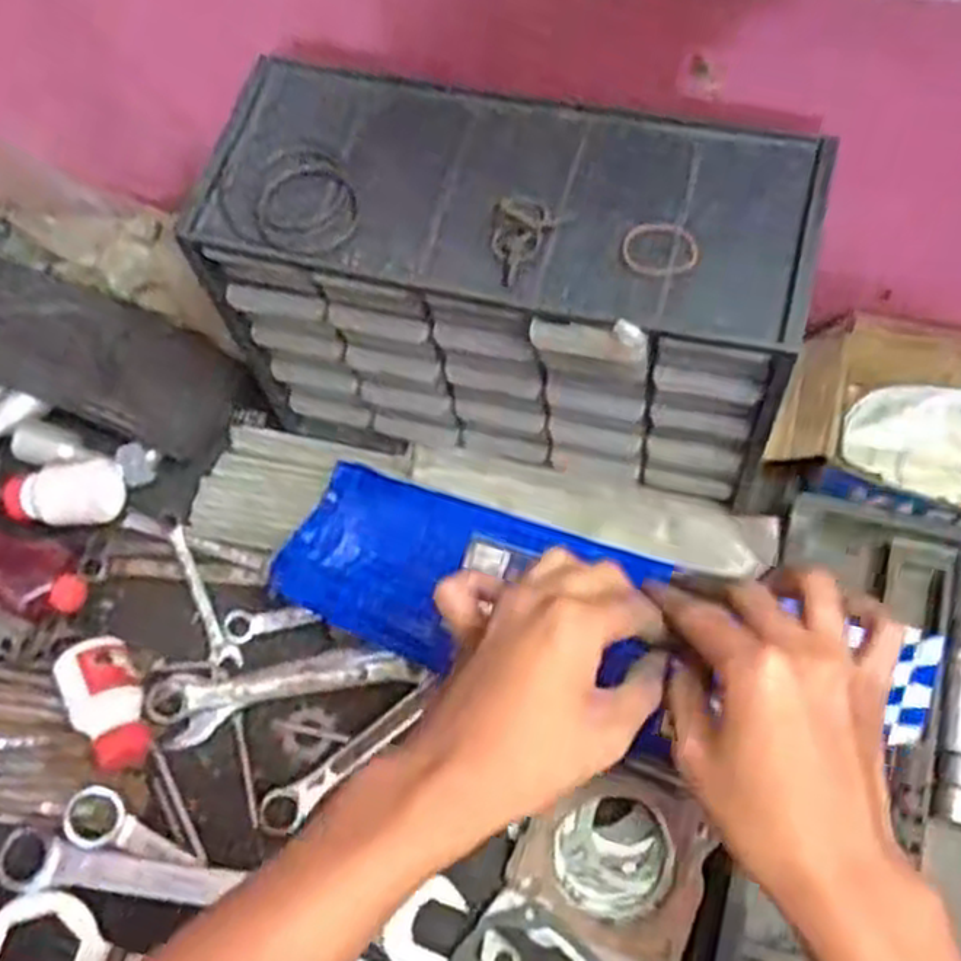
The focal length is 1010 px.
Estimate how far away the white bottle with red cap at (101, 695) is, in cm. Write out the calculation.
Endpoints: (84, 640), (128, 768)
Actual span ~ 7.7 cm
Apparent span = sqrt((128 - 84)**2 + (768 - 640)**2) = 135 px
Depth = focal length * actual span / apparent span = 1010 * 7.7 / 135 = 57.6 cm
